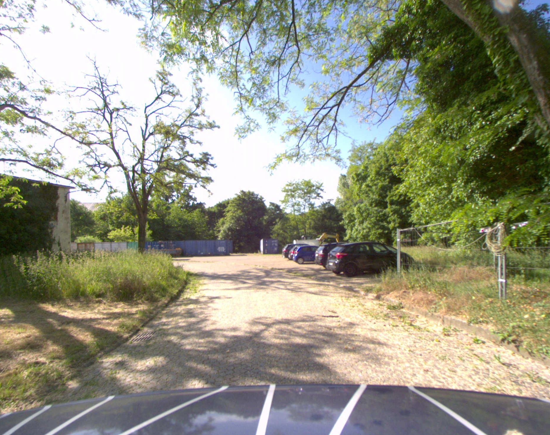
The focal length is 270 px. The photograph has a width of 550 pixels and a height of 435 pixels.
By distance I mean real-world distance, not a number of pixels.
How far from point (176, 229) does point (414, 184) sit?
5535 centimetres

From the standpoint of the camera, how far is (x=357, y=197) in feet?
143

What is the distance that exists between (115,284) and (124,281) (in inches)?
10.1

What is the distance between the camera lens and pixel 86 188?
1120 cm

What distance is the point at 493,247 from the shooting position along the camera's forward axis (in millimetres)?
5025

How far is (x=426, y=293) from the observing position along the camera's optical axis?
6.53 meters

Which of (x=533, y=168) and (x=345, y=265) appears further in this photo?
(x=345, y=265)

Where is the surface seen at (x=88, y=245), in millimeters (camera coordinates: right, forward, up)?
(-28544, 40799, -4312)

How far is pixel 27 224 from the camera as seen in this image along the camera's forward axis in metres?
14.6

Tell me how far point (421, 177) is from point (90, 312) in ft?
62.7

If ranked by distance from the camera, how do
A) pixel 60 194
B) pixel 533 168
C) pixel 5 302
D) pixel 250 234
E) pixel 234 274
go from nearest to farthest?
pixel 533 168, pixel 5 302, pixel 234 274, pixel 60 194, pixel 250 234

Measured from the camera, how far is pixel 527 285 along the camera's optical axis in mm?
7383

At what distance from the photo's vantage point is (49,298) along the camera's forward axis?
7626 millimetres

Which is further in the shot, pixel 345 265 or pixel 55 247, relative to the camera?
pixel 55 247

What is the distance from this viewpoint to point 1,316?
6.21m

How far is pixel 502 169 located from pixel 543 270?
24.3 feet

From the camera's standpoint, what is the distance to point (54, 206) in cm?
1678

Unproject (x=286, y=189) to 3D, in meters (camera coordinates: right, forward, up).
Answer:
(2.48, 58.66, 5.62)

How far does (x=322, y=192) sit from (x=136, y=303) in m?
52.5

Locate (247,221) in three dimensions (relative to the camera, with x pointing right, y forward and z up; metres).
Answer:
(-6.25, 60.19, -1.15)

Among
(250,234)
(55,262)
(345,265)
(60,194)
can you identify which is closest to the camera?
(55,262)

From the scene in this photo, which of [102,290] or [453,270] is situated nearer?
[102,290]

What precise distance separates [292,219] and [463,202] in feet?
174
